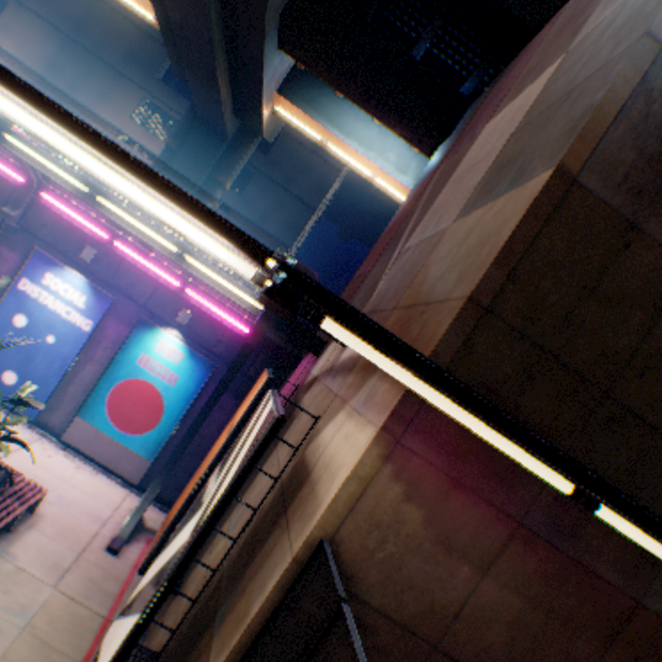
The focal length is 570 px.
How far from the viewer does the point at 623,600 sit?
18.9 ft

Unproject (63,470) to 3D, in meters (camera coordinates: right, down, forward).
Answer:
(-7.31, 3.84, 14.94)

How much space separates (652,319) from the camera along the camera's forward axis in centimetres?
577

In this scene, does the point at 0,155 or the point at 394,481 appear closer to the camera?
the point at 394,481

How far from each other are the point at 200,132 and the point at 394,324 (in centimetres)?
2113

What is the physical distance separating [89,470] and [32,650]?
8051 mm

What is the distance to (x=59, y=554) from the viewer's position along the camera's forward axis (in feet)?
36.8

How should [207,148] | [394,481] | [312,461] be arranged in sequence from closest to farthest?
[394,481], [312,461], [207,148]

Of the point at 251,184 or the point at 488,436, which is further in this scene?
the point at 251,184

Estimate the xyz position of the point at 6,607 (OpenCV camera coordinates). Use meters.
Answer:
(-5.38, 4.60, 8.88)

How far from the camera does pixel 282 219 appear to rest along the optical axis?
3787 cm

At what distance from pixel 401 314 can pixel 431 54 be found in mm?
12117

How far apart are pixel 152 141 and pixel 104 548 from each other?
1195 inches

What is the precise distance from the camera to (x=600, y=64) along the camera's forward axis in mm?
6537

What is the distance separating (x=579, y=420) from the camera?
18.7 feet

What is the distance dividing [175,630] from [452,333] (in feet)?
20.6

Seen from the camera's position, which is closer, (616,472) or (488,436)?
(488,436)

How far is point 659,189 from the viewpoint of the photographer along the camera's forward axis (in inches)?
228

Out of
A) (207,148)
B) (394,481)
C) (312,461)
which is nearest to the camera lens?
(394,481)

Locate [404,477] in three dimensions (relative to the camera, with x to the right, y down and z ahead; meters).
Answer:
(0.71, 1.44, 5.46)

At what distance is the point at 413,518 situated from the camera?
5.47 meters

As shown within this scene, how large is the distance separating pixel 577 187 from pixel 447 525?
3.49 metres

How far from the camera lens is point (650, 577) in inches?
228
